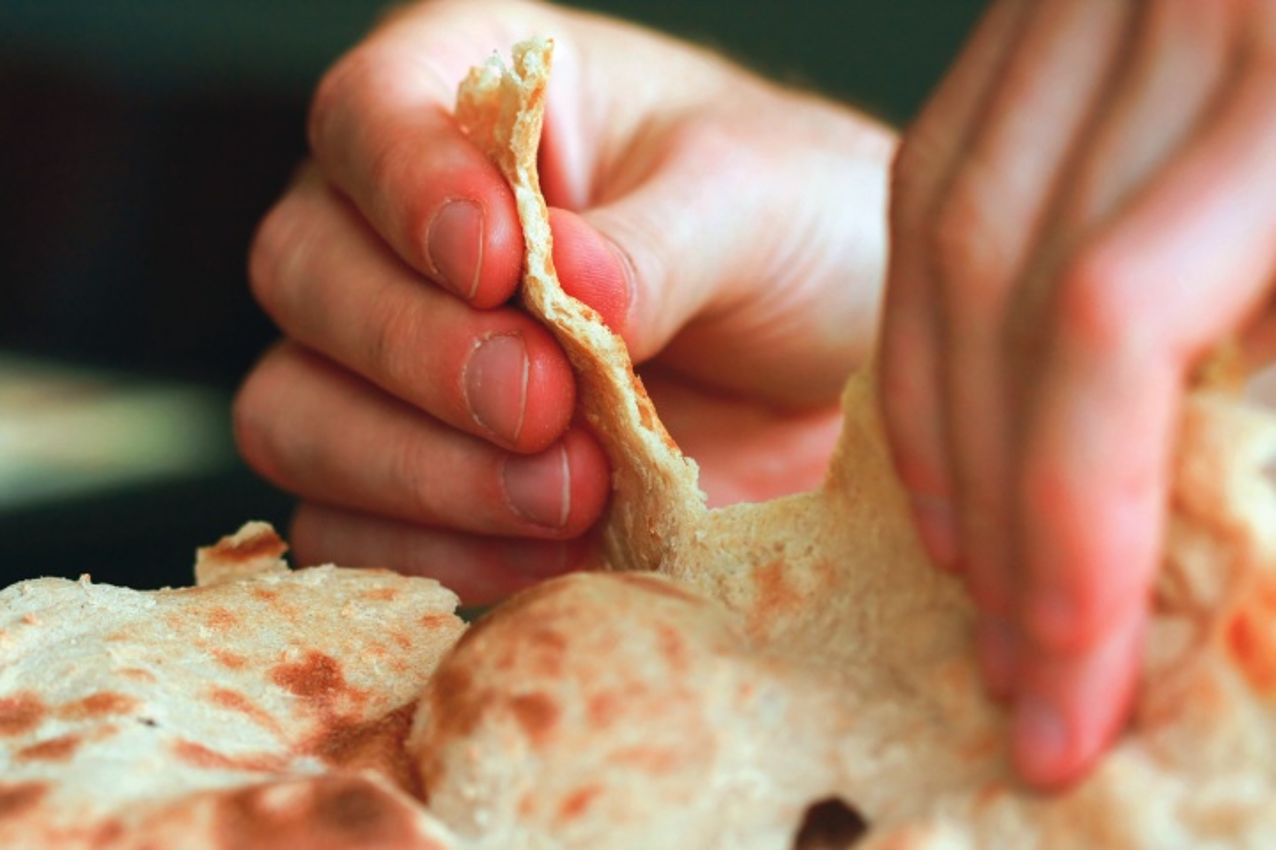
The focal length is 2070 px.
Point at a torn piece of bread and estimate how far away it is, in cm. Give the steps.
Pixel: (578, 326)
Opposite edges: (493, 61), (663, 560)
Size in the image = √((663 − 493)² + (560 − 61)²) = 527 px
Physical size ≈ 6.8 cm
Distance = focal length × physical size / size in the image = 2070 × 6.8 / 527 = 26.7 cm
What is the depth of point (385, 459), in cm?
37.7
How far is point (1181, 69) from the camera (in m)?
0.190
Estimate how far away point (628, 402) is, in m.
0.266
